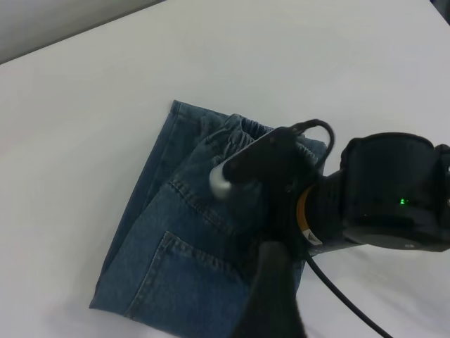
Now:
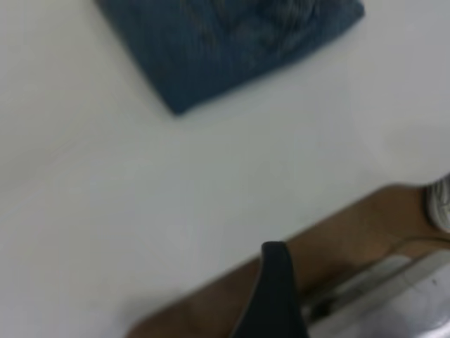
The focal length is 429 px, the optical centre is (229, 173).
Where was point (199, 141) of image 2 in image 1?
out of view
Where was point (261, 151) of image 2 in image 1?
out of view
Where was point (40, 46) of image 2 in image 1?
[33, 306]
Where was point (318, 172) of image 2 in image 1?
out of view
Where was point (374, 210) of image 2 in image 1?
out of view
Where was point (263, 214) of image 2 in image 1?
out of view
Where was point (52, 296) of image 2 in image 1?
out of view
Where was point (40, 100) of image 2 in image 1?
out of view
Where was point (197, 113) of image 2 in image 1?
out of view
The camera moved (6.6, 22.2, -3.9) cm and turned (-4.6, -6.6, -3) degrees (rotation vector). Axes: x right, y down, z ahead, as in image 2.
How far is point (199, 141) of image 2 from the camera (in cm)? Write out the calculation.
Same point in image 1: out of view, so can't triangulate
Depth ≈ 47.6 cm
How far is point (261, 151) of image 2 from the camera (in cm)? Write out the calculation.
Same point in image 1: out of view, so can't triangulate
Depth ≈ 48.4 cm
